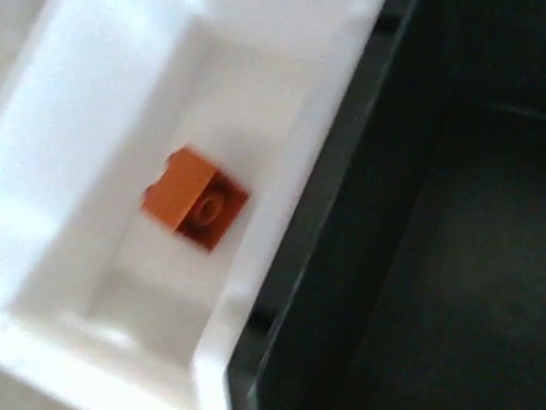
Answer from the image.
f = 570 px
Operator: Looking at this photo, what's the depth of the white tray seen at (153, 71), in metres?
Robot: 0.265m.
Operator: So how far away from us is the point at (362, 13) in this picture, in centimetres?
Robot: 16.8cm.
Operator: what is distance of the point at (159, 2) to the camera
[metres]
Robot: 0.255m.
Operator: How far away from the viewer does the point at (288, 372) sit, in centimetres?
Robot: 16.0cm.
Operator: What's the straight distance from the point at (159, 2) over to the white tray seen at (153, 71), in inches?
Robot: 1.1in.
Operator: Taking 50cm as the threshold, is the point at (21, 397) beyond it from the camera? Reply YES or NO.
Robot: NO.
